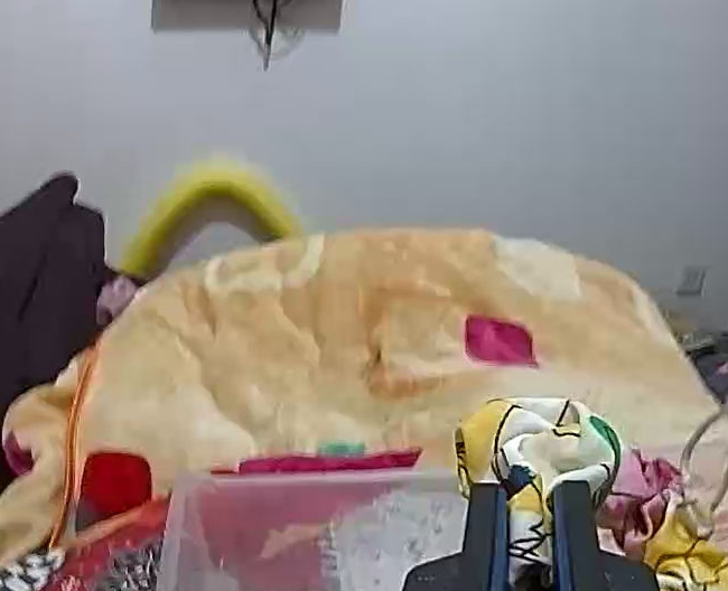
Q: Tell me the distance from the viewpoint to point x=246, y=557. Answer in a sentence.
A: Its depth is about 30 cm.
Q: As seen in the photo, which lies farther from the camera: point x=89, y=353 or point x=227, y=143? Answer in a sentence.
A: Point x=227, y=143 is the farther one.
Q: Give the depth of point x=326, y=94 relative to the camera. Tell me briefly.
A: Around 148 cm.
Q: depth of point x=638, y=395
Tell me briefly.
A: 72 cm from the camera.
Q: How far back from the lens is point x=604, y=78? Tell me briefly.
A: About 154 cm from the camera.
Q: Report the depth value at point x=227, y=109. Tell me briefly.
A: 147 cm, roughly.
